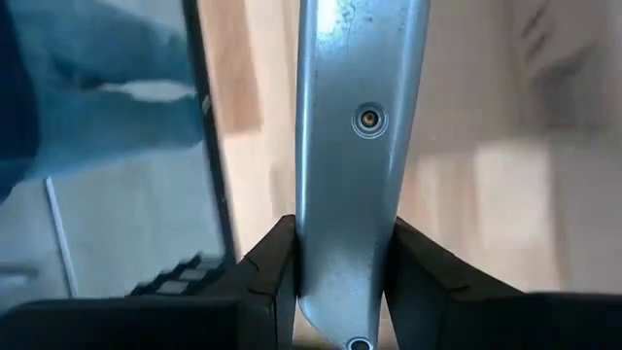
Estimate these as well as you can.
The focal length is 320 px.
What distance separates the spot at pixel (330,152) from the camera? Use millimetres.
78 mm

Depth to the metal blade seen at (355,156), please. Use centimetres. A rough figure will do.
8 cm

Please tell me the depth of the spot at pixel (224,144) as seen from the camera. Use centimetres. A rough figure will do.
31 cm

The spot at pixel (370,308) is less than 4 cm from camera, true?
no

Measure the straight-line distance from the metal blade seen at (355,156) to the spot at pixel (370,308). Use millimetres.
47 mm

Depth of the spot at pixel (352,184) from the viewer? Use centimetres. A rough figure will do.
8 cm

